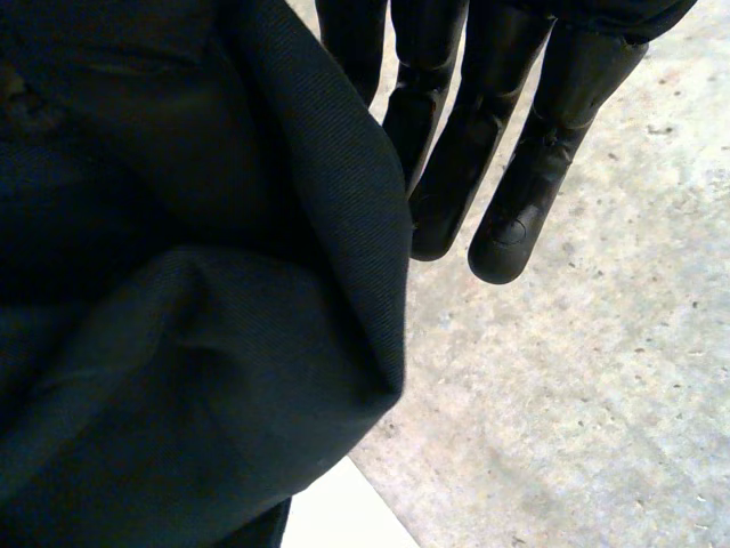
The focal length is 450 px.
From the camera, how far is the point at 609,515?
0.505 m

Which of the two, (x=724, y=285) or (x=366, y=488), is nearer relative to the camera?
(x=724, y=285)

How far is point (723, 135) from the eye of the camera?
1.617ft

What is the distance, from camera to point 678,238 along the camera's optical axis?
502mm

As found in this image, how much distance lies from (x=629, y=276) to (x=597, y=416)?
0.166 metres

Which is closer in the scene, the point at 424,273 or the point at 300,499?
the point at 300,499

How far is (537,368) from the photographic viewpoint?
21.46 inches

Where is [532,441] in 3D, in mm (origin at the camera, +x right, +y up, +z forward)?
(207, -207, 541)

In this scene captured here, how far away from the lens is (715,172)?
49.3 cm

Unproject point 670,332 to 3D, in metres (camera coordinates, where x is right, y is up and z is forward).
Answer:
(0.345, -0.070, 0.497)

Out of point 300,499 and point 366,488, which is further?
point 366,488

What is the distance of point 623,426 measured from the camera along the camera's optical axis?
1.663 feet

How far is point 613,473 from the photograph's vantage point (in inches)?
19.98

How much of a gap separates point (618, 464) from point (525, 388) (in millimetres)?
126

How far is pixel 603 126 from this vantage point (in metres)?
0.538

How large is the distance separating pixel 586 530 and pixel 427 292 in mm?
332

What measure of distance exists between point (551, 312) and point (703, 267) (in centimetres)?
16.5

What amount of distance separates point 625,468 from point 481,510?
17.5 centimetres

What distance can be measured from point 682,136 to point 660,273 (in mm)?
158

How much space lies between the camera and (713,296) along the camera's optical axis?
19.10 inches

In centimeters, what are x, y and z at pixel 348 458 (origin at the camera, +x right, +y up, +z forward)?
(-1.7, -26.0, 62.0)
